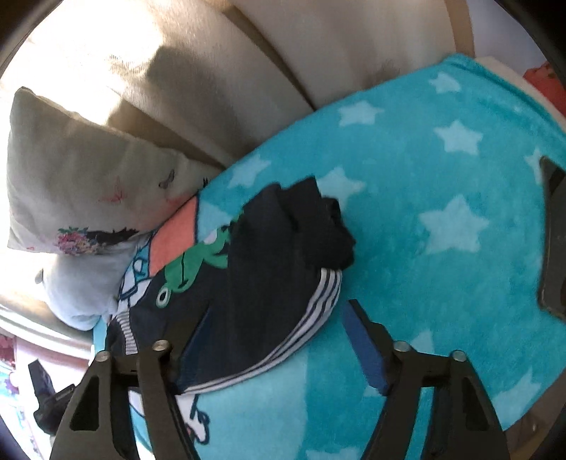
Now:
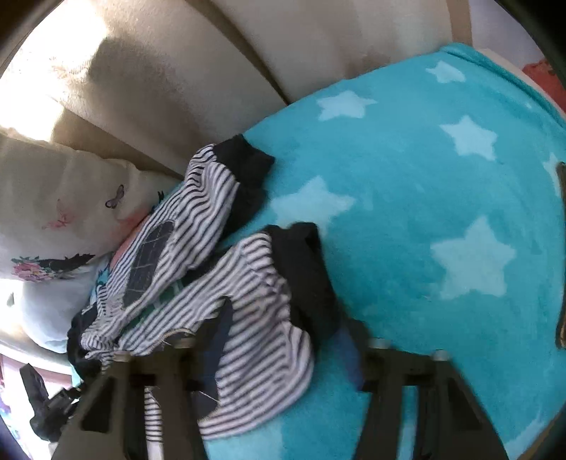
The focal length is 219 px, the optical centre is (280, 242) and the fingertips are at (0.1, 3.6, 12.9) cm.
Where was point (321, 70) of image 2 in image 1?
[342, 82]
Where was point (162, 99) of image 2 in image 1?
[211, 102]
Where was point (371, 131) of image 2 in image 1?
[380, 133]
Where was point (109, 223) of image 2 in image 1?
[158, 202]
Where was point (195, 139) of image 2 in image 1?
[237, 137]
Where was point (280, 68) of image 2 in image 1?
[308, 80]
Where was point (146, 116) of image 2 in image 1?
[197, 114]
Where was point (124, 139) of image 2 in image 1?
[177, 132]
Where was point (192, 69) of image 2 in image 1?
[237, 79]
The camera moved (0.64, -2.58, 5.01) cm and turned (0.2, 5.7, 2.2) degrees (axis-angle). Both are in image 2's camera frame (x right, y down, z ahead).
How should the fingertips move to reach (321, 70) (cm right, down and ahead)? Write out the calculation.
In image 1: (342, 82)
Lens distortion: too large to triangulate
Depth ~ 19.0 cm
Right of the camera ~ 4.7 cm
Down from the camera ~ -19.7 cm
Offset = (right, down, depth) - fingertips = (4.7, -19.7, 19.0) - (0.1, 3.6, 12.9) = (4.6, -23.3, 6.1) cm
If I closed now, would that point be between the fingertips? no
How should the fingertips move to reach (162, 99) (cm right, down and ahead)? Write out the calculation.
In image 1: (211, 102)
Lens distortion: too large to triangulate
Depth ~ 16.1 cm
Right of the camera ~ -11.8 cm
Down from the camera ~ -14.4 cm
Offset = (right, down, depth) - fingertips = (-11.8, -14.4, 16.1) - (0.1, 3.6, 12.9) = (-11.9, -18.0, 3.2) cm
If I closed now, would that point be between the fingertips? no
